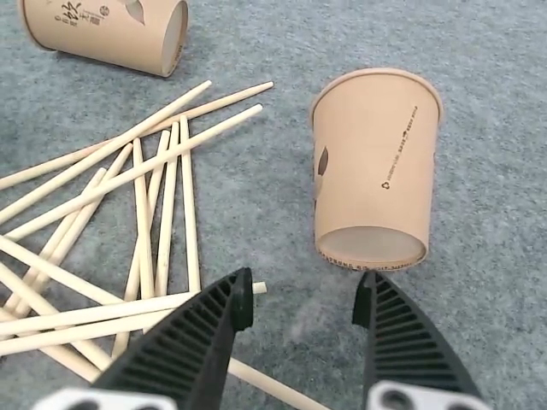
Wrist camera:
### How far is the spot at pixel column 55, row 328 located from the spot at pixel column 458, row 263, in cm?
20.1 centimetres

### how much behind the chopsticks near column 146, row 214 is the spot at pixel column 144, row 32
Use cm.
3.1 centimetres

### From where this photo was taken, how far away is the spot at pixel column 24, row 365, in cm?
16.4 centimetres

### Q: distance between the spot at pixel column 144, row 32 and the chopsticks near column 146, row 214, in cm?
11.4 centimetres

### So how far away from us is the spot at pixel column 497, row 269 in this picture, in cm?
21.1 centimetres

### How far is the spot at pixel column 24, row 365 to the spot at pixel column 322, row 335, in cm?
13.1 centimetres

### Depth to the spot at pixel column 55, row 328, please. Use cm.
17.0 centimetres

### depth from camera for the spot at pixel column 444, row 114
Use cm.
27.1 centimetres

